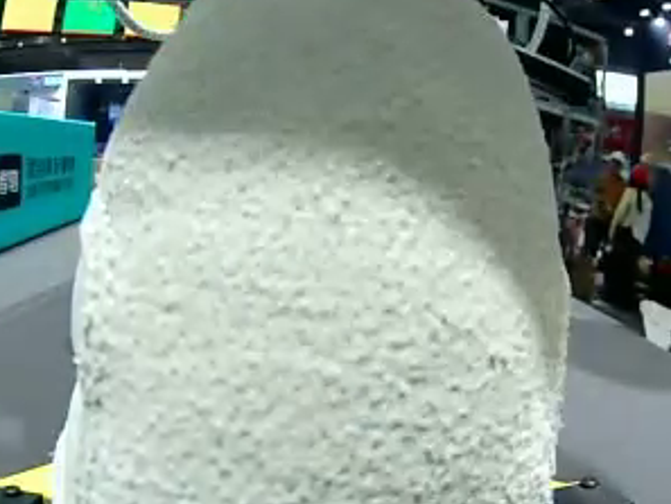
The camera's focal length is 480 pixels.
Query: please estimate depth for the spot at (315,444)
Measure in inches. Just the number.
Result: 1.9
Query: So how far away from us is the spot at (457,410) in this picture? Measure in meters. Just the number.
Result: 0.053
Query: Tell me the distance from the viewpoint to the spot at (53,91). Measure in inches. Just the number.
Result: 180.3
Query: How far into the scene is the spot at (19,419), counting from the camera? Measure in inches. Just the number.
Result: 6.0
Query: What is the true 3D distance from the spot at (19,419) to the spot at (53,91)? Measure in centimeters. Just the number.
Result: 572.6
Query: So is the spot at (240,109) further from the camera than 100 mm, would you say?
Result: no
